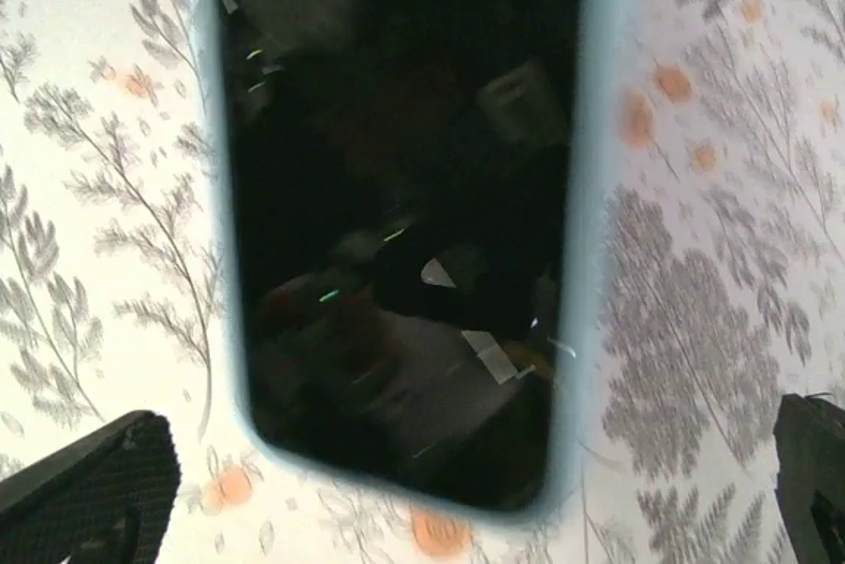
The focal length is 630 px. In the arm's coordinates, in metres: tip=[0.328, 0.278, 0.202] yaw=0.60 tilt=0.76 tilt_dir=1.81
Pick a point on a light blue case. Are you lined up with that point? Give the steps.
Light blue case: pixel (596, 56)
Going straight down, the gripper lands at: (349, 407)
Gap right in the picture: about 0.126 m
Gap up in the picture: about 0.182 m
Picture right, in the arm's axes = (cos(yaw), sin(yaw)) = (cos(0.60), sin(0.60)) = (0.825, 0.565)
Picture up, in the arm's axes = (-sin(yaw), cos(yaw)) = (-0.565, 0.825)
Move = gap right * picture right + gap up * picture up = 0.126 * (0.825, 0.565) + 0.182 * (-0.565, 0.825) = (0.001, 0.221) m
Target = tip + move = (0.328, 0.278) + (0.001, 0.221) = (0.329, 0.499) m
Length of the move = sqrt(0.001^2 + 0.221^2) = 0.221 m
Lined up (within 0.02 m)? 0.221 >= 0.02, so no
